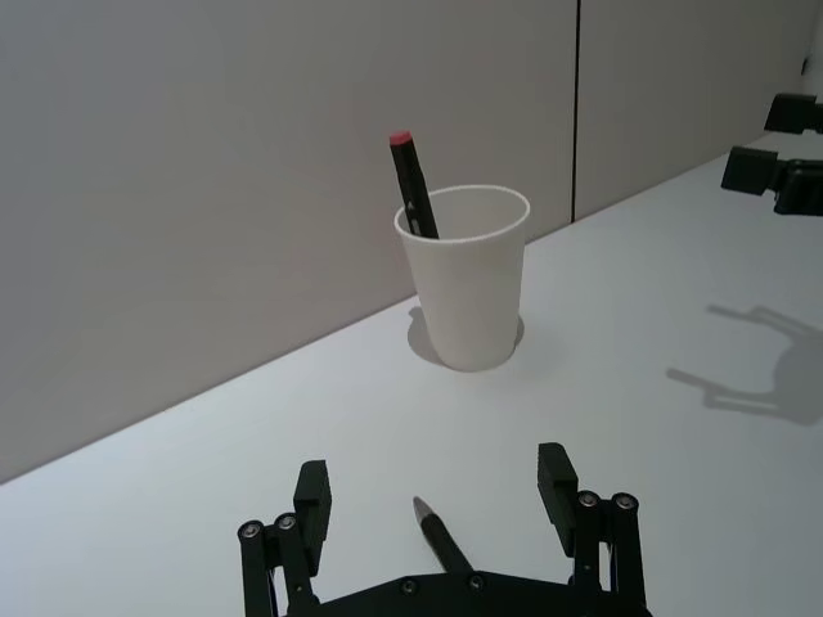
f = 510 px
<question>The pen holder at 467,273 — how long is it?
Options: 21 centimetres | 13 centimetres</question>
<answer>13 centimetres</answer>
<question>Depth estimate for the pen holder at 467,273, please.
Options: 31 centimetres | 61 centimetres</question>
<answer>31 centimetres</answer>
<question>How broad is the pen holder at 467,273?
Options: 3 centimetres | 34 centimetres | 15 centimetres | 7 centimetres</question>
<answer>7 centimetres</answer>
